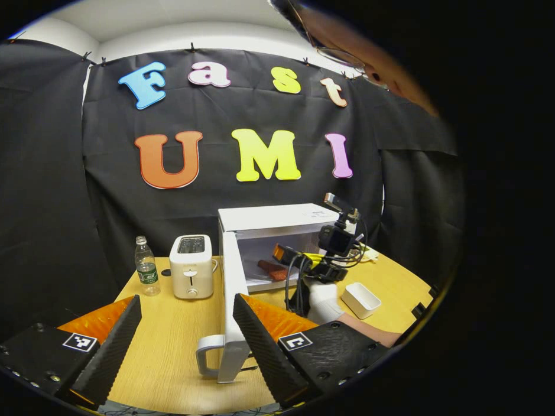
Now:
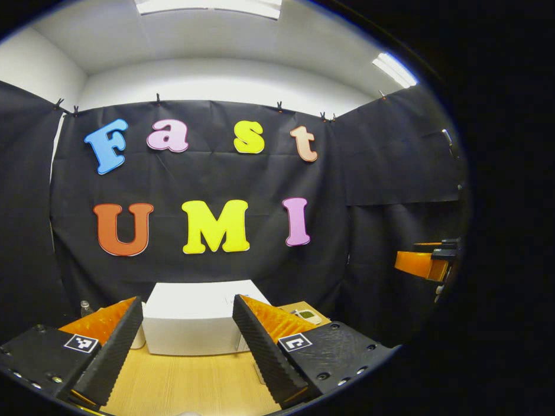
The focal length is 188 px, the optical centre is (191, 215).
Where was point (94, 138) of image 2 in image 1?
[130, 79]
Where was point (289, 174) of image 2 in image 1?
[326, 114]
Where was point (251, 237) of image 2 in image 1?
[301, 166]
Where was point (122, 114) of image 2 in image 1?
[157, 59]
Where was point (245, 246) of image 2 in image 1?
[297, 174]
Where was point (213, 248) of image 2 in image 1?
[267, 175]
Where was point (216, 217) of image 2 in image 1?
[266, 145]
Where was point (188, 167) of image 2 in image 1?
[233, 100]
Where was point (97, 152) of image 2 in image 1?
[134, 90]
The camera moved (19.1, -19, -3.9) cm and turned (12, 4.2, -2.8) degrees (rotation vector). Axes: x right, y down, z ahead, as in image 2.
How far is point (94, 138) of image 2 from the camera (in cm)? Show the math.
In image 1: (130, 79)
Lens distortion: too large to triangulate
Depth ≈ 86.3 cm
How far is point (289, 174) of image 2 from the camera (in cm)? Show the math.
In image 1: (326, 114)
Lens distortion: too large to triangulate
Depth ≈ 92.0 cm
